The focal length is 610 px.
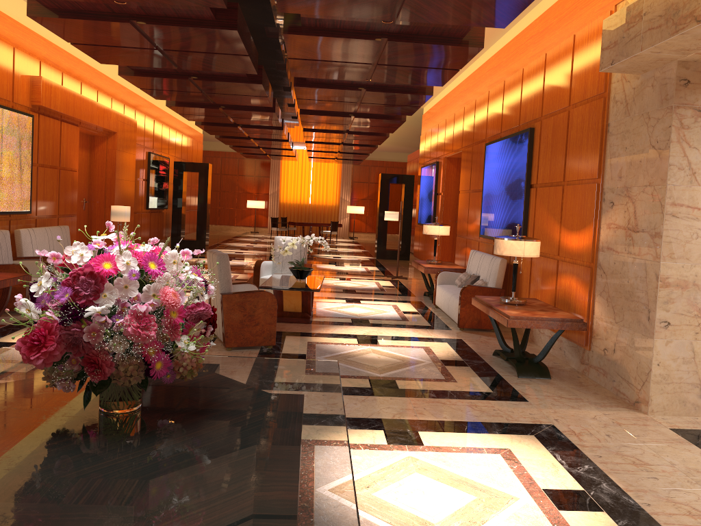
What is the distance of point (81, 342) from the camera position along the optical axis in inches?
74.6

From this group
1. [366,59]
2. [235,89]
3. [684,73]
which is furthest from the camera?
[235,89]

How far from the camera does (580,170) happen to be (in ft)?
20.0

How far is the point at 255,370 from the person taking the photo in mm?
2716

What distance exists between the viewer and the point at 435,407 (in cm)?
465

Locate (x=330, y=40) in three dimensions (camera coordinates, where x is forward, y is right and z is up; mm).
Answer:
(6568, -219, 2150)

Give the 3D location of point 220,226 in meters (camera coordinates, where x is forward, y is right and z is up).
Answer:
(28.90, -6.18, 0.59)

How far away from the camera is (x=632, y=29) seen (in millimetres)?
4563

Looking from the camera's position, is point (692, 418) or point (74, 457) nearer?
point (74, 457)

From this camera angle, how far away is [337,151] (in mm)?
20890

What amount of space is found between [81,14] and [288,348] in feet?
13.4

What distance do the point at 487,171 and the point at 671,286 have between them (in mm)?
4807

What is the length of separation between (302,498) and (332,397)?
0.83 meters

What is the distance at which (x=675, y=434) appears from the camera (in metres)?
4.34

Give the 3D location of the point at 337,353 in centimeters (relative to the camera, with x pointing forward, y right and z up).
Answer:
(615, -14, -117)

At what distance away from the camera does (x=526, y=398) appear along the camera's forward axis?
500 centimetres

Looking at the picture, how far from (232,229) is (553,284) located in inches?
933

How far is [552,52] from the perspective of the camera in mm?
6980

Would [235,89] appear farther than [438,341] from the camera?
Yes

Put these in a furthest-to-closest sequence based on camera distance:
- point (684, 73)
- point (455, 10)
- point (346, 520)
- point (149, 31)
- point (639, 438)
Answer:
1. point (149, 31)
2. point (455, 10)
3. point (684, 73)
4. point (639, 438)
5. point (346, 520)

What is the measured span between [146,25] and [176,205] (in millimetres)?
11325

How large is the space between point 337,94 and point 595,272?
5.44 meters

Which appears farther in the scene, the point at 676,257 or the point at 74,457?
the point at 676,257
